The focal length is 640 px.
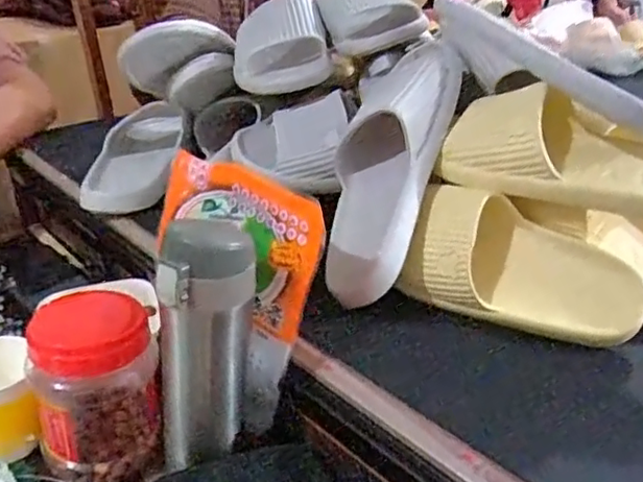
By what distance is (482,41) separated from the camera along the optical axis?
56.1cm

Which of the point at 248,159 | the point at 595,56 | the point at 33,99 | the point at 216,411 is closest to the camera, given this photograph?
the point at 216,411

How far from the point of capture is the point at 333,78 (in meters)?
0.740

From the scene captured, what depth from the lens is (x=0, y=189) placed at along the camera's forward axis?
85.4cm

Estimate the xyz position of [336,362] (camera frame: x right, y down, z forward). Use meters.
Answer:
(0.012, 0.094, 0.496)

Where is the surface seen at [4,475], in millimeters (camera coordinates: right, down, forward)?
(-240, 178, 499)

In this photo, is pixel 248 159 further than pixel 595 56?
No

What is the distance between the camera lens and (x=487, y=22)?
0.553m

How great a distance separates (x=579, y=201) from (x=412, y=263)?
0.144 meters

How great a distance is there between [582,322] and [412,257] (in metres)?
0.153

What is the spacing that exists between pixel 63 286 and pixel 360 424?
1.581 feet

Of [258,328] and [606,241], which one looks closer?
[258,328]

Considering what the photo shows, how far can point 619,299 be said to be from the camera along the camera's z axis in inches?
20.15

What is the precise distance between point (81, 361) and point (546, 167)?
1.270 ft

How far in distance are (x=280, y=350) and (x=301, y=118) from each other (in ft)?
0.860

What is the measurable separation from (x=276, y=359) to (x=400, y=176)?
183mm

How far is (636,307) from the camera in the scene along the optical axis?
50.5 centimetres

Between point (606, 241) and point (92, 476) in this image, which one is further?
point (606, 241)

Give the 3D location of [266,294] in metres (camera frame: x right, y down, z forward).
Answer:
(-0.043, 0.042, 0.507)

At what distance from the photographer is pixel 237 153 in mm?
675

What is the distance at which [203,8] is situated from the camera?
42.54 inches

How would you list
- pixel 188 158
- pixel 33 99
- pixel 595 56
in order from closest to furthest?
pixel 188 158
pixel 33 99
pixel 595 56

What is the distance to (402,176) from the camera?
0.537 metres
